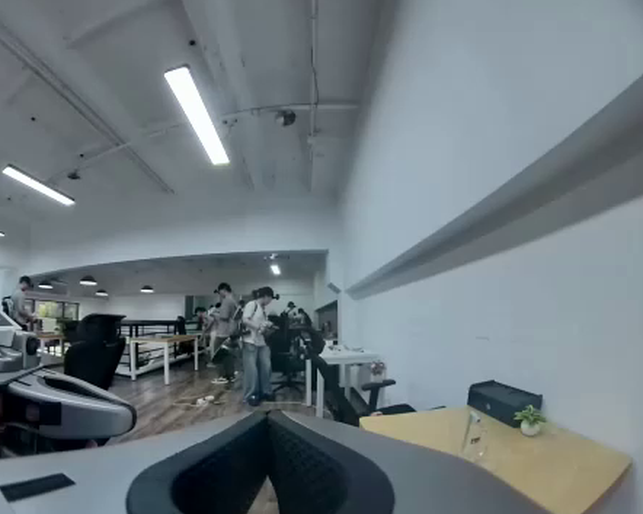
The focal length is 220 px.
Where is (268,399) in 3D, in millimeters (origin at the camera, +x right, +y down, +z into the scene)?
(-617, 1776, 2321)

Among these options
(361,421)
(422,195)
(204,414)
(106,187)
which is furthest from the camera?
(106,187)

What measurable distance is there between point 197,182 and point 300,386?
353.4 cm

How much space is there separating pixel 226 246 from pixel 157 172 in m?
1.530

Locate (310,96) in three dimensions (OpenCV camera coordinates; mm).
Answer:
(-48, -1548, 1973)

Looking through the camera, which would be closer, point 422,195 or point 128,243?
point 422,195

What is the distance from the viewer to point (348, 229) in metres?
2.793

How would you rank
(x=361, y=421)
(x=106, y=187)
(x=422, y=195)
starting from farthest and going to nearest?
1. (x=106, y=187)
2. (x=422, y=195)
3. (x=361, y=421)

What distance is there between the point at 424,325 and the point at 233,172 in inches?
120.01

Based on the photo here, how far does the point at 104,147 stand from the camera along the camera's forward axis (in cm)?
185.6

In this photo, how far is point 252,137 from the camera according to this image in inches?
95.56

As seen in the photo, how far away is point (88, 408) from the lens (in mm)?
80

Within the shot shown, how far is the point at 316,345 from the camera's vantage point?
1.018 meters

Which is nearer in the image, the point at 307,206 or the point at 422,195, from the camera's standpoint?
the point at 422,195

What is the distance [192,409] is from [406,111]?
3236 millimetres

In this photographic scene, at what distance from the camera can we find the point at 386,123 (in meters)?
1.544

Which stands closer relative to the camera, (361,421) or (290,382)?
(361,421)

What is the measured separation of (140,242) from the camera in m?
2.911

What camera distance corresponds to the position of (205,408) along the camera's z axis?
6.134ft

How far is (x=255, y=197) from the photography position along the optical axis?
132.43 inches

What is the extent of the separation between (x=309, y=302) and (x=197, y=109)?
13.659ft

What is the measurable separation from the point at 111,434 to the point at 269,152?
120.62 inches

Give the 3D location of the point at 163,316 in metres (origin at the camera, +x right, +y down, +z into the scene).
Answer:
(-3.503, 1.240, 3.980)
